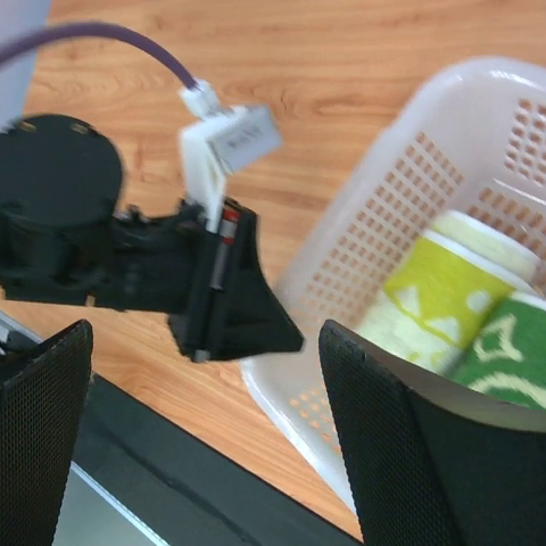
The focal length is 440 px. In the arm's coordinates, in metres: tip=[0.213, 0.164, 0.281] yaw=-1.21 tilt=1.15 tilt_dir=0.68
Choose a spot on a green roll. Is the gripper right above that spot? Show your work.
Green roll: pixel (522, 358)
Spot straight below the gripper: (397, 344)
Offset right in the picture ≈ 0.085 m
Offset up in the picture ≈ -0.012 m
Picture right, in the arm's axes = (cos(yaw), sin(yaw)) = (cos(-1.21), sin(-1.21)) = (0.353, -0.936)
Picture up, in the arm's axes = (-sin(yaw), cos(yaw)) = (0.936, 0.353)
Move = offset right × picture right + offset up × picture up = 0.085 × (0.353, -0.936) + (-0.012) × (0.936, 0.353) = (0.019, -0.084) m
New position = tip + move = (0.213, 0.164) + (0.019, -0.084) = (0.232, 0.080) m
Distance to move = √(0.019² + (-0.084)²) = 0.086 m
Lined up (within 0.02 m)? 0.086 ≥ 0.02, so no
